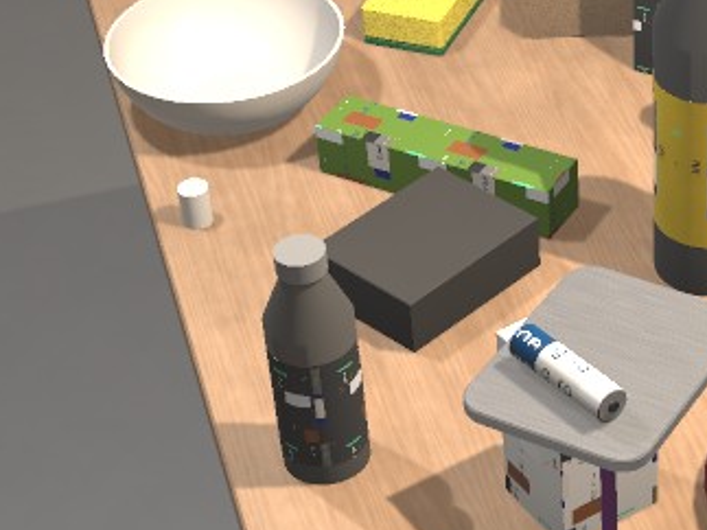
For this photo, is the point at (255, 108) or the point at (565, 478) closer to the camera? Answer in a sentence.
The closer one is the point at (565, 478).
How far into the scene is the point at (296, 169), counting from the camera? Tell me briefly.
Roughly 1.59 m from the viewpoint.
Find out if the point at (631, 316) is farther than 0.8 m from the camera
Yep.
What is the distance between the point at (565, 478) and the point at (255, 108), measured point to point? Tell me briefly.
~0.45 m
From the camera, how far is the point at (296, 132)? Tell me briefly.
Depth: 1.63 m.
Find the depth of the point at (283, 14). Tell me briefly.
Roughly 1.69 m from the viewpoint.
